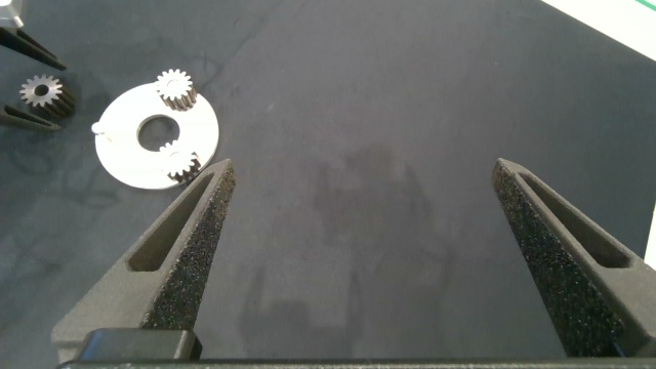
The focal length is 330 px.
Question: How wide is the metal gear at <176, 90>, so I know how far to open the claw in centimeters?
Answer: 4.0 cm, roughly.

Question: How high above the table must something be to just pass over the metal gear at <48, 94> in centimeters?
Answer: It reaches 2.8 cm.

